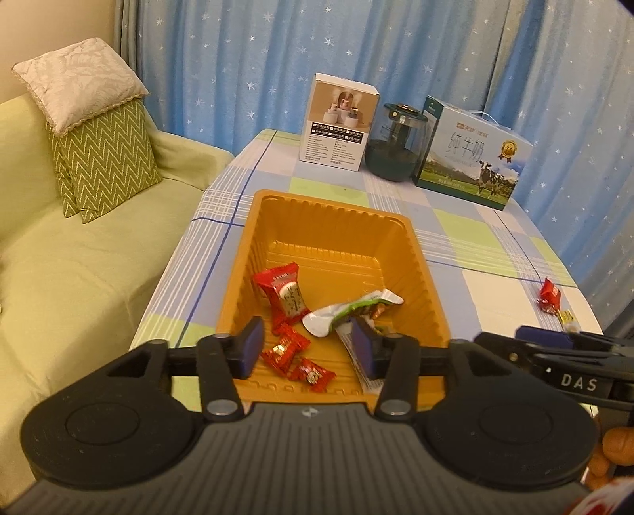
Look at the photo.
For this image, determine the depth of the green sofa at column 79, row 254.
a. 24 cm b. 71 cm c. 41 cm
Answer: b
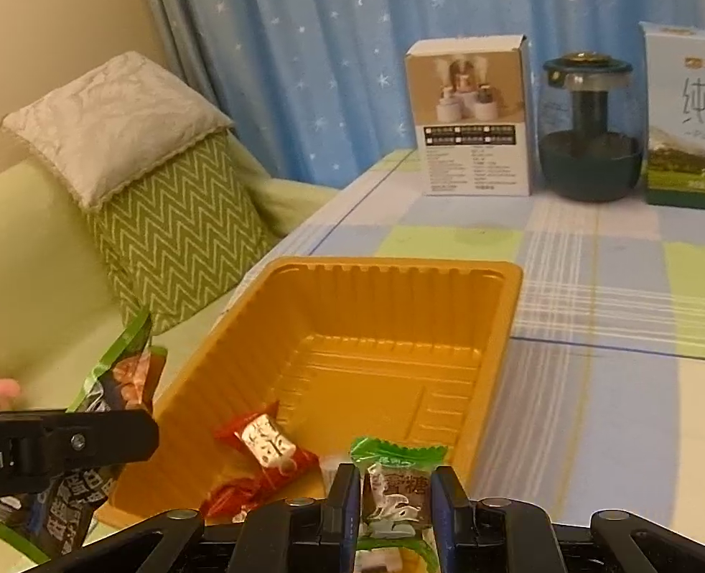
For this image, determine the depth of the jar at column 590, row 141.
a. 95 cm b. 56 cm c. 160 cm
Answer: b
